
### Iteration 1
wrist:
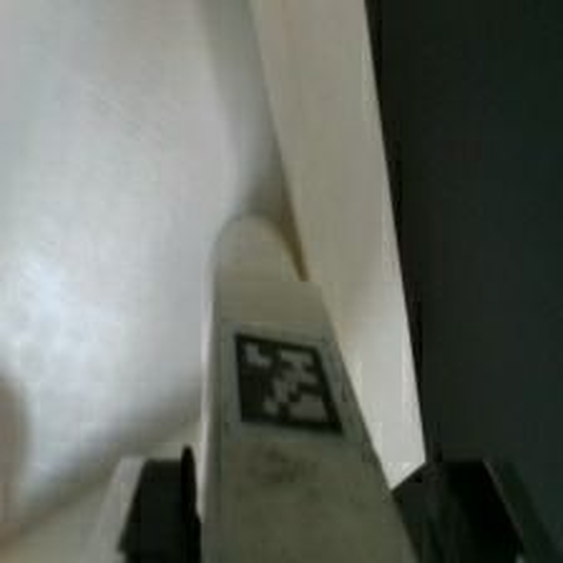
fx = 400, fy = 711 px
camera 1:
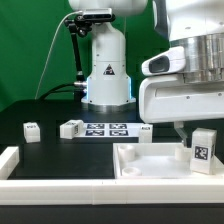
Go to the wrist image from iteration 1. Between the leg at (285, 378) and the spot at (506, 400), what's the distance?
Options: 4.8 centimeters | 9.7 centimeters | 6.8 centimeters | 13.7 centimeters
13.7 centimeters

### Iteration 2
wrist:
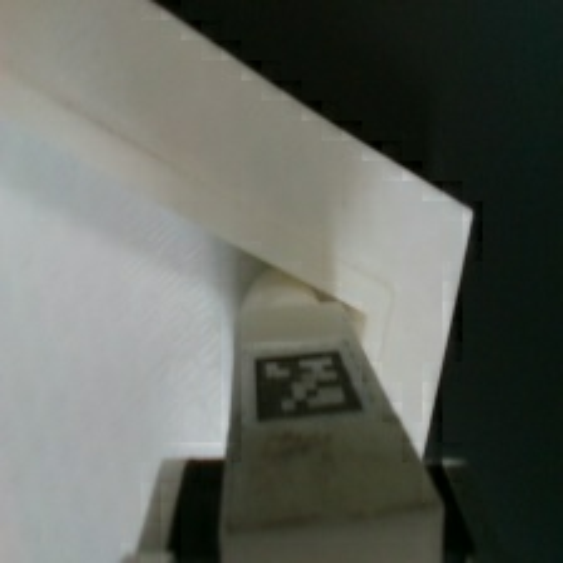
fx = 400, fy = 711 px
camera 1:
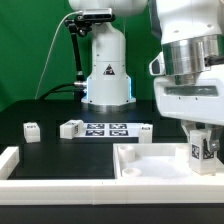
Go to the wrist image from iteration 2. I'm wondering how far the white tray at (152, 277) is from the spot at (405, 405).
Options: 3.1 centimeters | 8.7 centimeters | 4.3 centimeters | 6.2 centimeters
8.7 centimeters
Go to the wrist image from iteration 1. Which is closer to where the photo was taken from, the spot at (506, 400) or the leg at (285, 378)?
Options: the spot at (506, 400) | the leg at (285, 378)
the leg at (285, 378)
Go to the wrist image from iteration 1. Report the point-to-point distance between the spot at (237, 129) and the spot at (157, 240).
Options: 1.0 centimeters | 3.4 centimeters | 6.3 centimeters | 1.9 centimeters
3.4 centimeters
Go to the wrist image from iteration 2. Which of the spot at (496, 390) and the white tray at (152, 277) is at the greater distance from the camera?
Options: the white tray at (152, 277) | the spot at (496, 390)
the spot at (496, 390)
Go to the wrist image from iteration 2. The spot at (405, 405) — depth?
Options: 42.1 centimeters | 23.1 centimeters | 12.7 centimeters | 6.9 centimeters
12.7 centimeters
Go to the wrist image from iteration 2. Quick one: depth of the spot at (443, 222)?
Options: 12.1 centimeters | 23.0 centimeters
12.1 centimeters
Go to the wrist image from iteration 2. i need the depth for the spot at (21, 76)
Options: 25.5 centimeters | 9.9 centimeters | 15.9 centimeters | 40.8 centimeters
9.9 centimeters
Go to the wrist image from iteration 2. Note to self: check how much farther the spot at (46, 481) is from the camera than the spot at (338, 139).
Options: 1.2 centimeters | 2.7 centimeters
2.7 centimeters
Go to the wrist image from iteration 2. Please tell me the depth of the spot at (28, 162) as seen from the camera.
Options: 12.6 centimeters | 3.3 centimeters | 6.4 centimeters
12.6 centimeters
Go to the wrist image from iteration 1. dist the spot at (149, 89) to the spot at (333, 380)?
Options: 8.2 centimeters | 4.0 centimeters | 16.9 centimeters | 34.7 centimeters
8.2 centimeters
